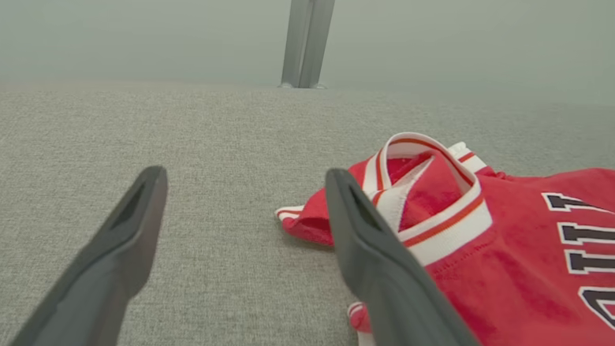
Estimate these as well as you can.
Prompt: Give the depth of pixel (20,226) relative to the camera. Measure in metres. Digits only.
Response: 0.207

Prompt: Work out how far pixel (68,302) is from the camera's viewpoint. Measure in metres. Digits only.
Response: 0.060

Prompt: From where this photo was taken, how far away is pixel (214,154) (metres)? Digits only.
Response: 0.295

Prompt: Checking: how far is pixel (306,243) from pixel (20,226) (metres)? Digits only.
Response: 0.176

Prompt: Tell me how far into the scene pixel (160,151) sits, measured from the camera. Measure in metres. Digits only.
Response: 0.286

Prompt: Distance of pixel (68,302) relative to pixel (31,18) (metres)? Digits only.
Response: 0.731

